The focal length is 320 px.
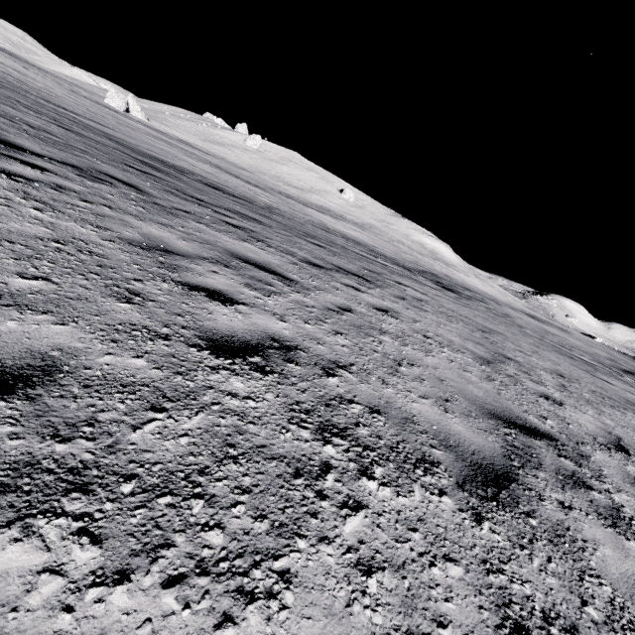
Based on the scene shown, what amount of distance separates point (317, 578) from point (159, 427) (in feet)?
3.19

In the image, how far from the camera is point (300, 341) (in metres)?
3.19

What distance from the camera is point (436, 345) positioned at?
546cm

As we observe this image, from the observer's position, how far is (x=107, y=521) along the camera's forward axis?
112 cm

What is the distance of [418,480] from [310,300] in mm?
3041

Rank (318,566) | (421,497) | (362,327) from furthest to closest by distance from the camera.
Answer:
(362,327) → (421,497) → (318,566)

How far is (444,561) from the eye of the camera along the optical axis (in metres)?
1.57

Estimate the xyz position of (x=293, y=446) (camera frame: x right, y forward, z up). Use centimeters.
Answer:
(-14, 183, -75)

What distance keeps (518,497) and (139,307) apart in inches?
127

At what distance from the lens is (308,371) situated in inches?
107

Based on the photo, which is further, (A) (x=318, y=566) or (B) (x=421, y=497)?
(B) (x=421, y=497)

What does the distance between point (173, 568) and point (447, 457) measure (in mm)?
2028

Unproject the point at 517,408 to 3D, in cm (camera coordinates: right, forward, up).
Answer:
(269, 427, -122)

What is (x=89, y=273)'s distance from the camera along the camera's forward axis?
262cm

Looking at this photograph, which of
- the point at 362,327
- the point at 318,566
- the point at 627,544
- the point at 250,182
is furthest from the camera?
the point at 250,182

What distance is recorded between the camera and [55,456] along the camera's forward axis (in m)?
1.23

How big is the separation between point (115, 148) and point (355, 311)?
11.8 m

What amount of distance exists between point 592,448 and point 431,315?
4.49m

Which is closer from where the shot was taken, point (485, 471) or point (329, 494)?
point (329, 494)

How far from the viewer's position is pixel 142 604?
0.96m

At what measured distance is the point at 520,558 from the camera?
5.95 feet

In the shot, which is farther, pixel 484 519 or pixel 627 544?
pixel 627 544

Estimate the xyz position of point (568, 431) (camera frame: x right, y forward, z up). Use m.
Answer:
(3.41, 4.32, -1.55)
